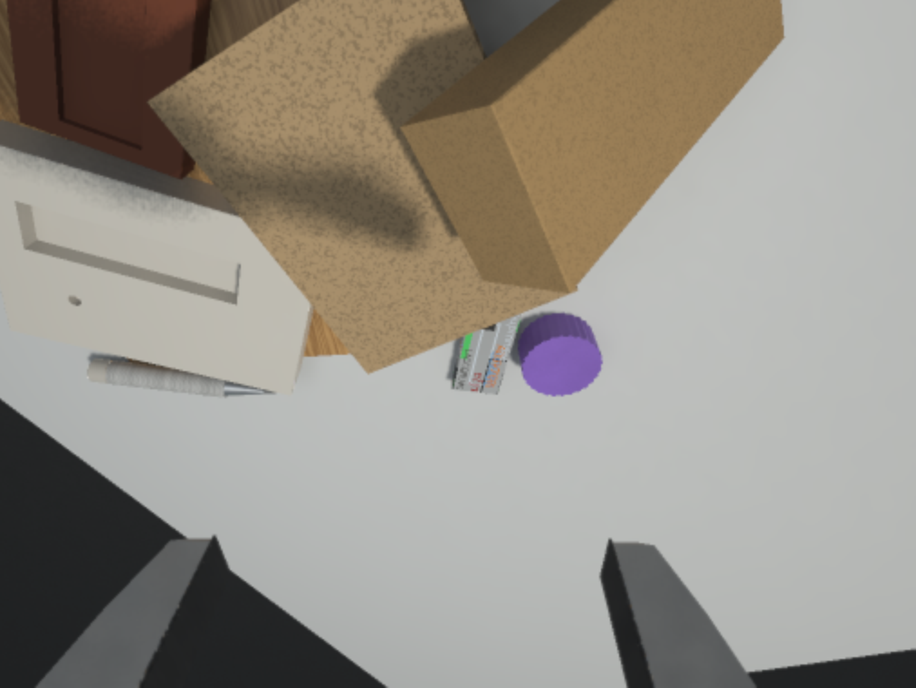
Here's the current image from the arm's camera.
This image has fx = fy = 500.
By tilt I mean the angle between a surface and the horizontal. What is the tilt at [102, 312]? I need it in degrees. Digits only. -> 0
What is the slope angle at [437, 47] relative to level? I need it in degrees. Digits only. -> 0
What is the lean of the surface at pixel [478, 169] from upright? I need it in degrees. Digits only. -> 45
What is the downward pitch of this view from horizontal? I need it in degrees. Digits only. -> 52
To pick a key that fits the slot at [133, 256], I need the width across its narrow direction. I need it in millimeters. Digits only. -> 27
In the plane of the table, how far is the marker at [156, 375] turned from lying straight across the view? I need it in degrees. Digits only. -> 10
